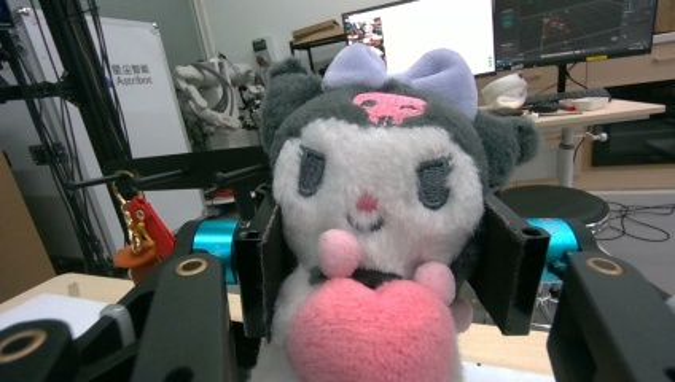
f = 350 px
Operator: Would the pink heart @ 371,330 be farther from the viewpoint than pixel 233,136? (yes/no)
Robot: no
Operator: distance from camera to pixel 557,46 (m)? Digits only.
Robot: 1.390
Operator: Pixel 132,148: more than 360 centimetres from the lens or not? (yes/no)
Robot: no
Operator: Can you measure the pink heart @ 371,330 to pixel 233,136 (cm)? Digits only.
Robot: 292.0
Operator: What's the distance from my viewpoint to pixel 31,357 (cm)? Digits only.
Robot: 4.5
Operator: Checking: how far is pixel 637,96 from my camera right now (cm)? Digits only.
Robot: 188.9
